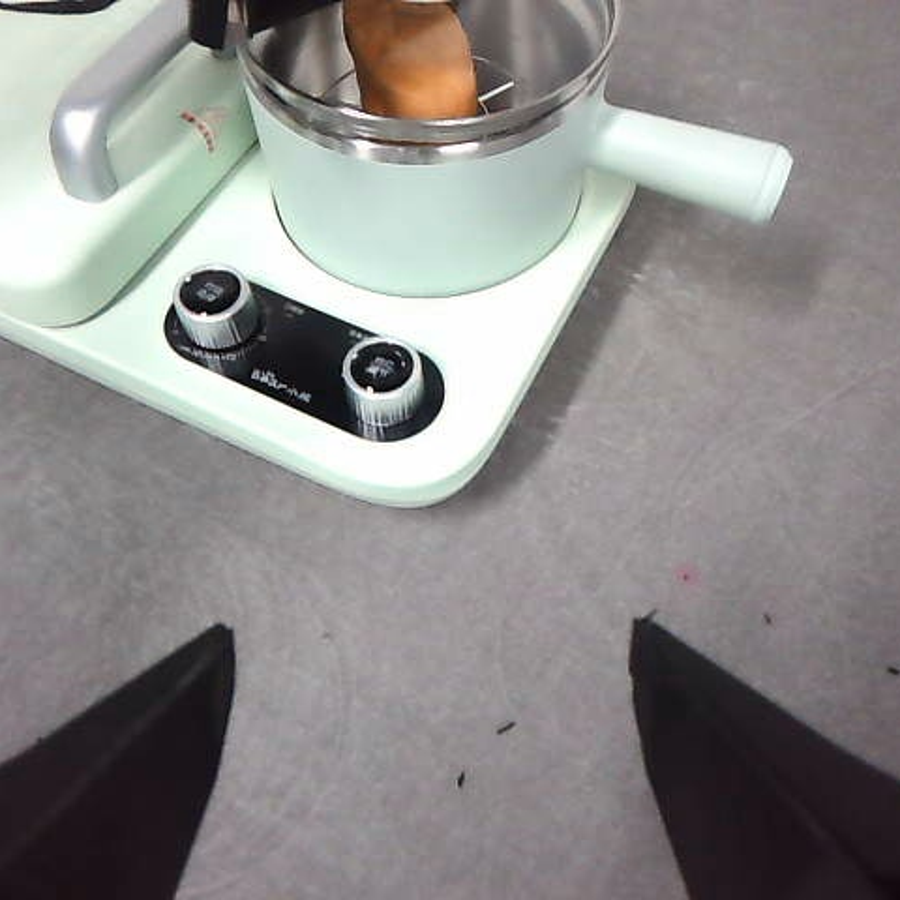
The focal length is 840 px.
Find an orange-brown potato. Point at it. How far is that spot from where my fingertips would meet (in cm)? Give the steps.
Where the fingertips would meet: at (438, 650), depth ≈ 12.3 cm
Orange-brown potato: at (407, 62), depth ≈ 34.5 cm
Forward = object depth - fingertip depth = 34.5 - 12.3 = 22.2 cm
Right of the fingertips ≈ -1.1 cm
Down from the fingertips ≈ -18.6 cm
Distance = √(forward² + right² + down²) = √(22.2² + (-1.1)² + (-18.6)²) = 29.0 cm
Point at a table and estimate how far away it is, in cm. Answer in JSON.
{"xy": [794, 544], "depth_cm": 38.5}
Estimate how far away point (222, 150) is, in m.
0.416
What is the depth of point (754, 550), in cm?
38.4
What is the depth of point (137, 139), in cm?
38.6
